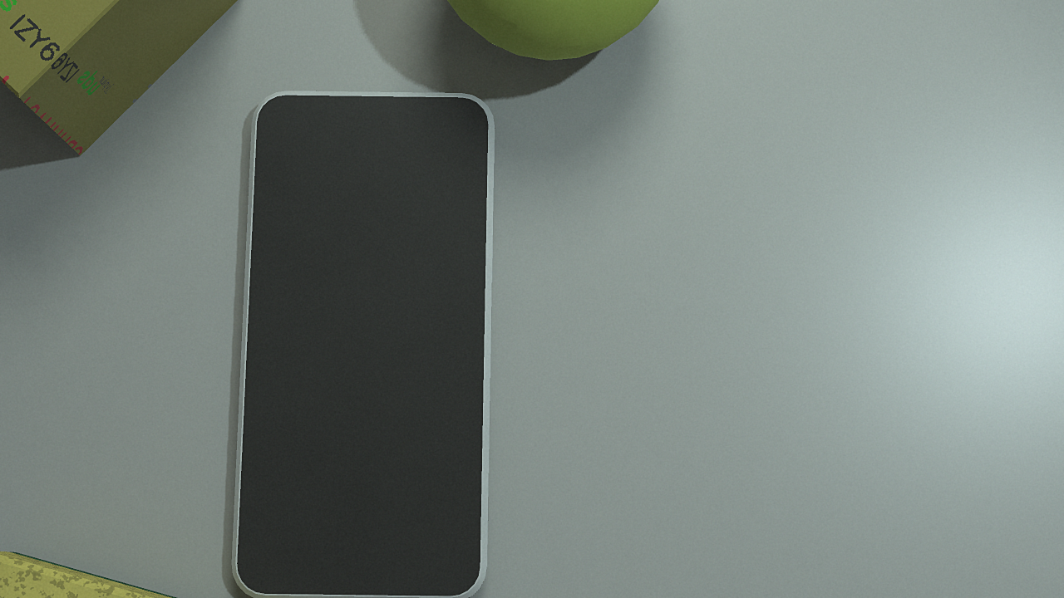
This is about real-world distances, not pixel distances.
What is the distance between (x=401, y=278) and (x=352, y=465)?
60 mm

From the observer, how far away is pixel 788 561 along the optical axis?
0.49m

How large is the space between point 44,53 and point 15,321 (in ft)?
0.31

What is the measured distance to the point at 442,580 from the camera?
47.6 centimetres

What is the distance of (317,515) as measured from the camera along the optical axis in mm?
479

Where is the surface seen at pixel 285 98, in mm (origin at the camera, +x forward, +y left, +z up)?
(503, 79, 64)

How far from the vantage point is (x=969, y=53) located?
0.52 meters

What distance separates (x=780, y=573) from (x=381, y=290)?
0.15 meters

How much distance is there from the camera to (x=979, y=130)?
510 millimetres

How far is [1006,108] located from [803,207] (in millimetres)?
75

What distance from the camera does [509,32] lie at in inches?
18.51

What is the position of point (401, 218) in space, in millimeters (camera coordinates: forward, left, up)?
(496, 41, 25)

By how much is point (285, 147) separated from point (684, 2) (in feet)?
0.45

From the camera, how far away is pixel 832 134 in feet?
1.67

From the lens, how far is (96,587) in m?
0.45

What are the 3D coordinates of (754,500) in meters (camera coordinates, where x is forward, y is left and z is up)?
(0.489, -0.069, -0.063)

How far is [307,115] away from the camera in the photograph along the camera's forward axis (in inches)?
19.75

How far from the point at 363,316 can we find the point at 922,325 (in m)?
0.18
